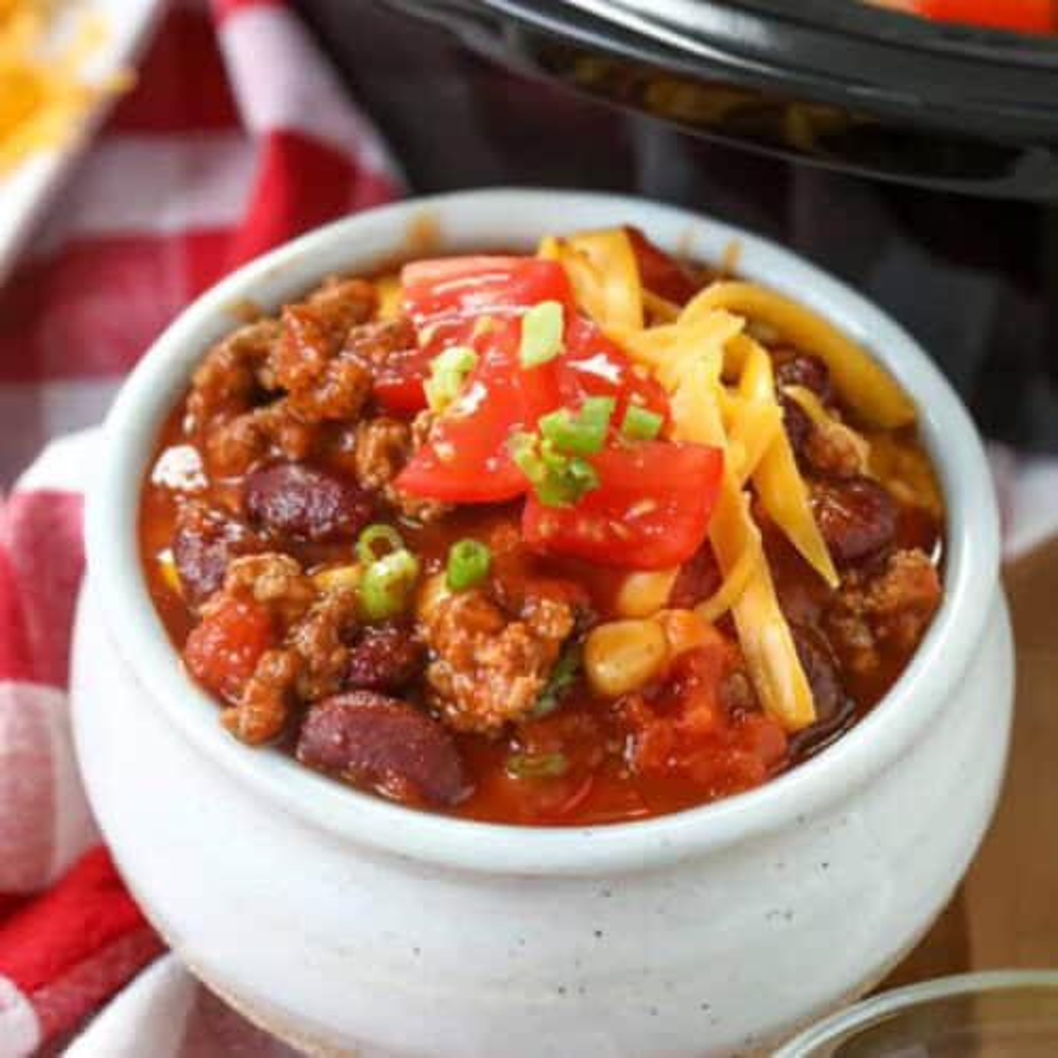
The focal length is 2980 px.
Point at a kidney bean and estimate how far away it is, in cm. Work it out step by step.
Pixel: (381, 748)
Opposite edges: (305, 718), (462, 777)
Span in the image = √((462 − 305)² + (777 − 718)²) = 168 px
True span ≈ 1.8 cm
Depth = focal length × true span / span in the image = 2980 × 1.8 / 168 = 31.9 cm
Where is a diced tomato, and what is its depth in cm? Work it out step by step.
Pixel: (633, 508)
Opposite edges: (530, 544), (718, 479)
Span in the image = √((718 − 530)² + (544 − 479)²) = 199 px
True span ≈ 2.2 cm
Depth = focal length × true span / span in the image = 2980 × 2.2 / 199 = 32.9 cm
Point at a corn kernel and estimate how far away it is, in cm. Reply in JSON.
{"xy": [625, 654], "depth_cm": 32.0}
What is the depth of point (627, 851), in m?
0.311
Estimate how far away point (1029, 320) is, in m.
0.417
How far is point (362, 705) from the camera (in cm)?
31.7
